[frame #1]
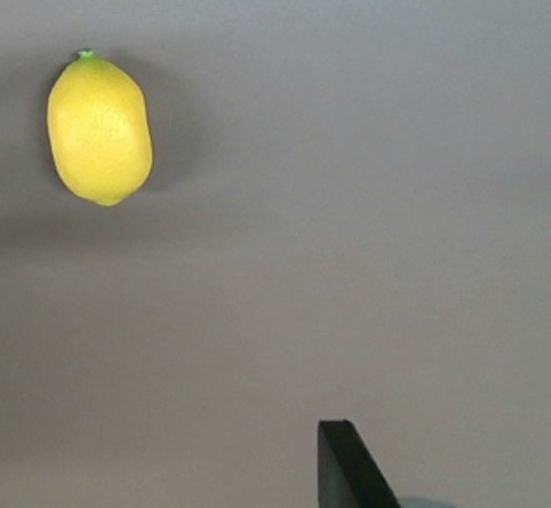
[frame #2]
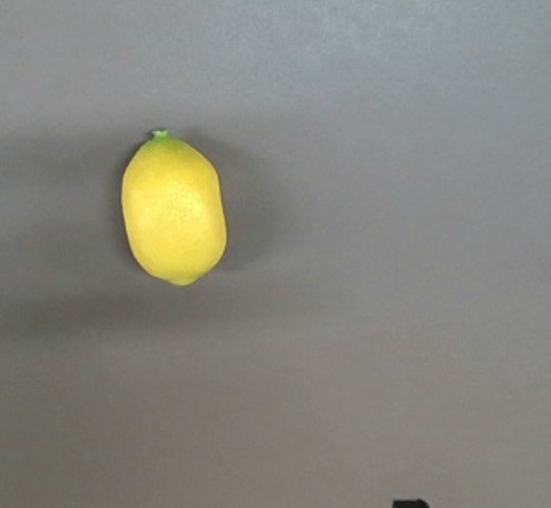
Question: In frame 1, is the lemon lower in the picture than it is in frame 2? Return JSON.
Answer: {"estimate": "no"}

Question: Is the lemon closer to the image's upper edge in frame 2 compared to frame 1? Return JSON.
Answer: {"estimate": "no"}

